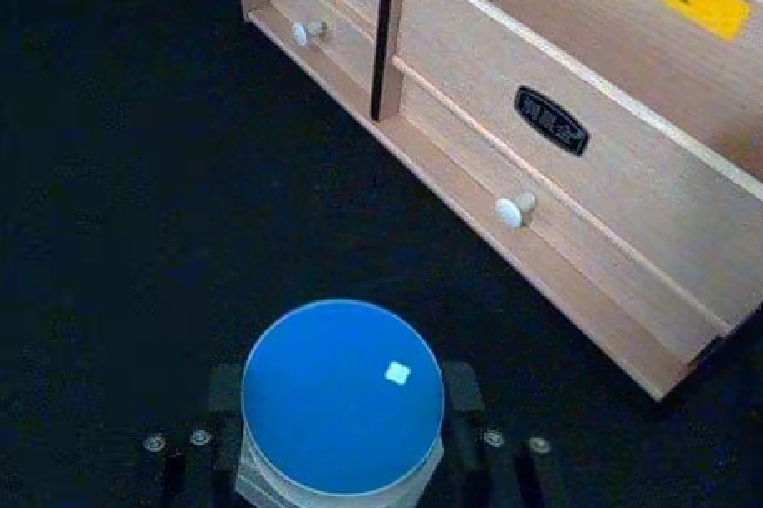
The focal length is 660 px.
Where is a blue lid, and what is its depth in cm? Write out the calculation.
Position in the image: (343, 397)
Edges: (243, 397), (443, 397)
Size in the image = 443 - 243 = 200 px
Real size ~ 4.6 cm
Distance = focal length * real size / size in the image = 660 * 4.6 / 200 = 15.2 cm
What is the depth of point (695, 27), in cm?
22.0
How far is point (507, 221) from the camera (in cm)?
25.4
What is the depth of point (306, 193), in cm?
28.5
